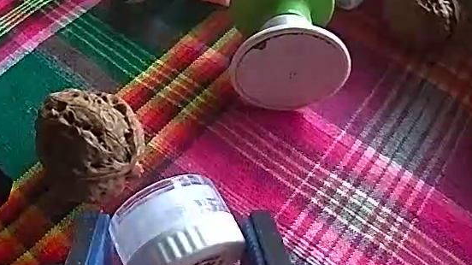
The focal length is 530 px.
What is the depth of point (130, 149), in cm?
12.8
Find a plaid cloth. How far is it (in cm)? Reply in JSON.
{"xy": [432, 249], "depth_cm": 12.6}
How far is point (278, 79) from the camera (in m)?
0.15
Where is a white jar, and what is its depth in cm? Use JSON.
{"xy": [179, 236], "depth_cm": 10.3}
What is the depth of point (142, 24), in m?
0.18
